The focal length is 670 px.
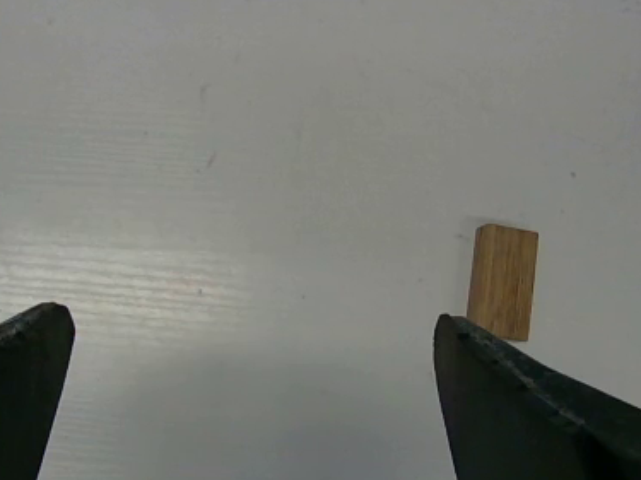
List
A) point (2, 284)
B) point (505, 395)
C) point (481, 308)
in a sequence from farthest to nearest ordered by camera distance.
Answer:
point (481, 308) → point (2, 284) → point (505, 395)

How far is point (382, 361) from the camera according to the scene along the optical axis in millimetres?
356

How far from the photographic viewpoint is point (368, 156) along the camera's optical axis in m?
0.372

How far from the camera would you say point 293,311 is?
1.155ft

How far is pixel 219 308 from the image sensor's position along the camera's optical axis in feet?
1.132

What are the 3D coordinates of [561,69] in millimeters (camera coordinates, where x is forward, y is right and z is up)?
(402, 140, 100)

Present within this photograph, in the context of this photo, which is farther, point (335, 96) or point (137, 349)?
point (335, 96)

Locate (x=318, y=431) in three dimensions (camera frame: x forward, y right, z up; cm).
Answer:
(34.5, -0.1, -9.9)

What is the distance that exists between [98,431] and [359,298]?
5.90 inches

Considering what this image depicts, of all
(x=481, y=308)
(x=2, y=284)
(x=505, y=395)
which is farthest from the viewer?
(x=481, y=308)

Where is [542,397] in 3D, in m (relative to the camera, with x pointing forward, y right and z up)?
(0.097, 0.031, -0.022)

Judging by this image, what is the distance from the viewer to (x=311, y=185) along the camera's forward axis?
0.364 m

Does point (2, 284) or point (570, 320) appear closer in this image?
point (2, 284)

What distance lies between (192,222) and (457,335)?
237mm

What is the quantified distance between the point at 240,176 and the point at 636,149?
23.2 centimetres

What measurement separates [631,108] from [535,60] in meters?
0.064

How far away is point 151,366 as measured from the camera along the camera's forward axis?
1.098ft

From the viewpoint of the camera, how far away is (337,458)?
0.344 meters

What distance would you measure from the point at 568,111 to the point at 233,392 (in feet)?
0.815

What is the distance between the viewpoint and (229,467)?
0.334m

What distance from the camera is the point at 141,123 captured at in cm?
35.2

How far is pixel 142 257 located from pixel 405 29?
0.196m

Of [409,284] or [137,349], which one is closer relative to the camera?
[137,349]
